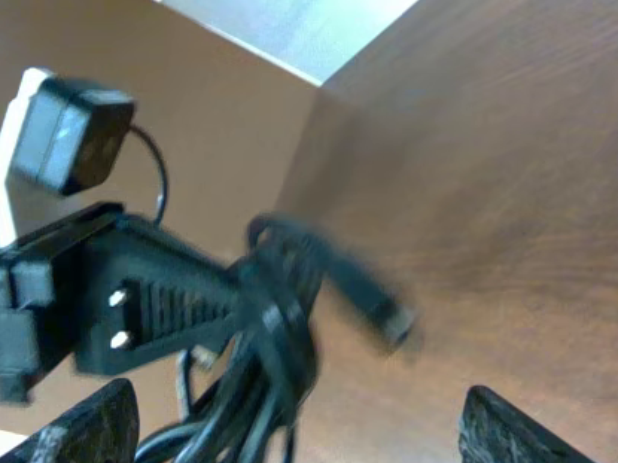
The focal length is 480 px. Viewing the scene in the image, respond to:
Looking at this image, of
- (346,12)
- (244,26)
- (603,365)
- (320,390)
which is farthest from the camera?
(244,26)

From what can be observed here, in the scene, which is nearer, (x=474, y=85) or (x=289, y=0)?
(x=474, y=85)

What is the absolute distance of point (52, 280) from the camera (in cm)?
18.4

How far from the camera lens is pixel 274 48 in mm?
968

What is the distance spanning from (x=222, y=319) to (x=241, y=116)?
0.820 m

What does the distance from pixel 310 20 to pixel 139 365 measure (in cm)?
75.5

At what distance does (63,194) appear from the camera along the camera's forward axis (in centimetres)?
19.5

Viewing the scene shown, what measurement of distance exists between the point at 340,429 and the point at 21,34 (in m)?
0.864

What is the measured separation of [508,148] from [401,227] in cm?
13.5

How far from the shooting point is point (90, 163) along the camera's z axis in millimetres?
203

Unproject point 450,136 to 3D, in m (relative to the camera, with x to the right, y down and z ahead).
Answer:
(0.134, -0.090, 0.459)

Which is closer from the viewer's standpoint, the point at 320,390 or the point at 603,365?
the point at 603,365

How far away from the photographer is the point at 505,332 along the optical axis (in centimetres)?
30.3

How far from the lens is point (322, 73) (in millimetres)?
986

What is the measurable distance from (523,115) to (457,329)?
17.2cm

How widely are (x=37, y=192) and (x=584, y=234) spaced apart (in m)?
0.285

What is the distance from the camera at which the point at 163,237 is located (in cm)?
23.1

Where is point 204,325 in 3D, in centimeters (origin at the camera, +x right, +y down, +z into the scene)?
(-4.8, 4.3, 22.0)

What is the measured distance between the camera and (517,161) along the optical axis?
1.175 ft

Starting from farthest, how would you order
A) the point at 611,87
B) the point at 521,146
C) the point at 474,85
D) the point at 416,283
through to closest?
1. the point at 474,85
2. the point at 416,283
3. the point at 521,146
4. the point at 611,87

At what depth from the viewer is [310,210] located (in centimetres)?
75.0

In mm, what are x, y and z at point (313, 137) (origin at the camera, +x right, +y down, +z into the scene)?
(8, -174, 902)

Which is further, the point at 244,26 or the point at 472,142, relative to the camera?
the point at 244,26
